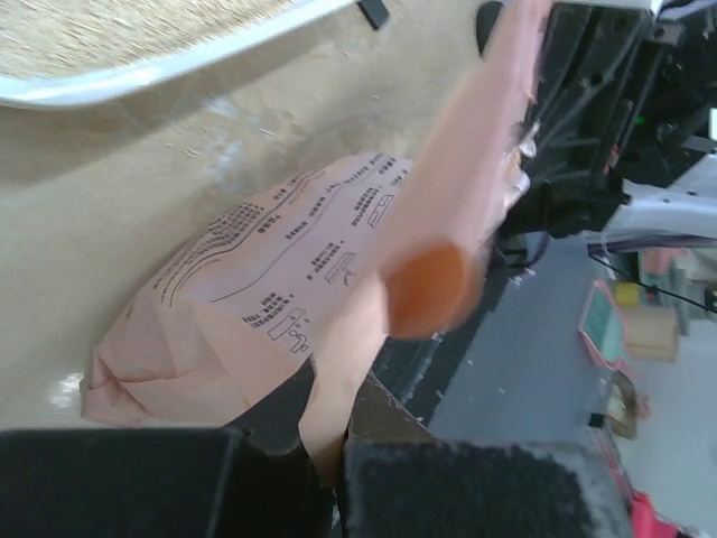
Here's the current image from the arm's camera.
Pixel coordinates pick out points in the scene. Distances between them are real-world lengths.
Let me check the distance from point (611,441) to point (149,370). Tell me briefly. Best guess: 85.3 centimetres.
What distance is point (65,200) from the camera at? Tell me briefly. Roughly 23.4 centimetres.
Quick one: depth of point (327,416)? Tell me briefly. 8.1 centimetres.
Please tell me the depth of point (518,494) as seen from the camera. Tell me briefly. Estimated at 3.1 centimetres.
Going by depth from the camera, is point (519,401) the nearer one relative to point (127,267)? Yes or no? No.
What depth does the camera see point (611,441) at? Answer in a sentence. The camera is 80.3 centimetres from point (611,441).
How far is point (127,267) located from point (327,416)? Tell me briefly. 22.1 centimetres or so.
